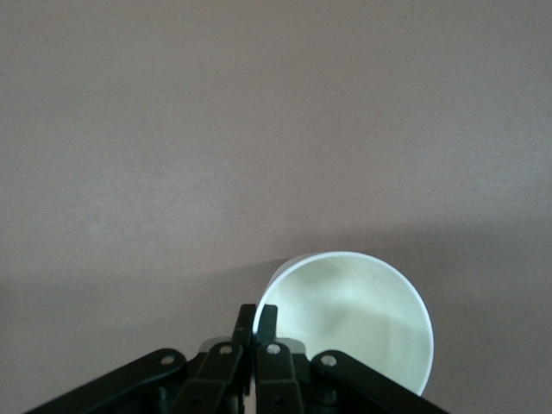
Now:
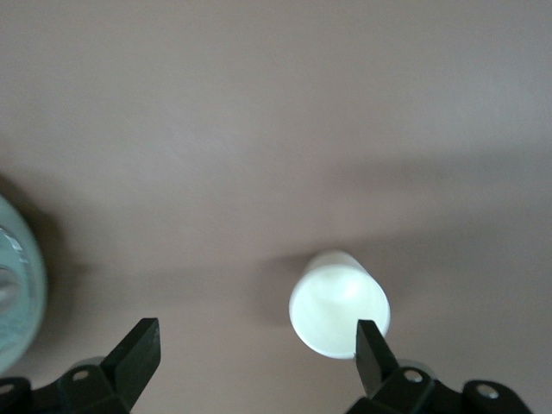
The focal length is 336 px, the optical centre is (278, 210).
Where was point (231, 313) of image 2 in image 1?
hidden
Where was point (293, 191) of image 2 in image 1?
[252, 172]
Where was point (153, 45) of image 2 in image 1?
out of view
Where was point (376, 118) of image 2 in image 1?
[361, 73]
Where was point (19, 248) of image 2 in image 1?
out of view
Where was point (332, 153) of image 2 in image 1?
[304, 119]
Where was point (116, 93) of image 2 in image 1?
[16, 45]
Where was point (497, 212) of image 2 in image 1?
[537, 198]
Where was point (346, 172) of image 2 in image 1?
[324, 144]
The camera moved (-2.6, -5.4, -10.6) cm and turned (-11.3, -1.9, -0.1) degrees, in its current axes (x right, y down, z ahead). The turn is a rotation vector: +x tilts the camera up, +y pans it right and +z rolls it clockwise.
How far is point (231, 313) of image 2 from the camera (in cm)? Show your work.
In image 1: hidden, so can't triangulate
Estimated depth ≈ 35.9 cm
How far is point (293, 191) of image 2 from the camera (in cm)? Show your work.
In image 1: (252, 172)
Lens distortion: small
With the camera's turn undone = (252, 172) rotated by (11.3, 1.9, 0.1) degrees = (262, 103)
Shift in y = 103 - 191 = -88 px
Pixels from centre = 103 - 210 = -107 px
Depth = (focal length * move down - pixels from centre * move ahead) / shift = (336 * (-5.4) - (-107) * (-10.6)) / (-88) = (-1814.4 - 1134.2) / (-88) = -2948.6 / (-88) = 33.5 cm
